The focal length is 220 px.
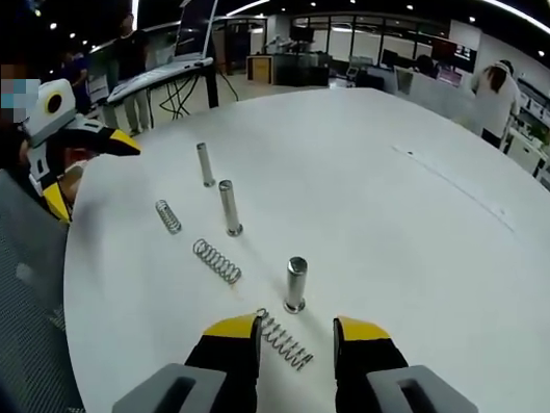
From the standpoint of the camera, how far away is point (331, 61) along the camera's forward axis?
4526 millimetres

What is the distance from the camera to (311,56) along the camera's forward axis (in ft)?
13.352

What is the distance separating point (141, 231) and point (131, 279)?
6.6cm

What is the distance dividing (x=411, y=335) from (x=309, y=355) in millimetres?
86

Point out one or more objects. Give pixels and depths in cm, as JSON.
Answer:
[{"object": "pin", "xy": [296, 282], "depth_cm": 12.6}]

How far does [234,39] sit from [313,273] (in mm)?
6332

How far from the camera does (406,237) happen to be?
20.7cm

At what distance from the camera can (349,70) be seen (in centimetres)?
425.5

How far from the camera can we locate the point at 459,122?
765 millimetres

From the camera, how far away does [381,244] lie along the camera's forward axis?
0.663 feet

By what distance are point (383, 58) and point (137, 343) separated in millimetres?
5229

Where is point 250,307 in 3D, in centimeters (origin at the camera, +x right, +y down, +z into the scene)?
(-2.1, 7.9, 16.0)

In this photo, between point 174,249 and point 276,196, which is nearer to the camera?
point 174,249

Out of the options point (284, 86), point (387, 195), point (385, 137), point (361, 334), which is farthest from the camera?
point (284, 86)

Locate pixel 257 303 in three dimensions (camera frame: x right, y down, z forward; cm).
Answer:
(-1.5, 7.6, 16.3)

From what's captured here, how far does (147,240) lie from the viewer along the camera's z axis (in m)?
0.215

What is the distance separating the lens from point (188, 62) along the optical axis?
1.475ft
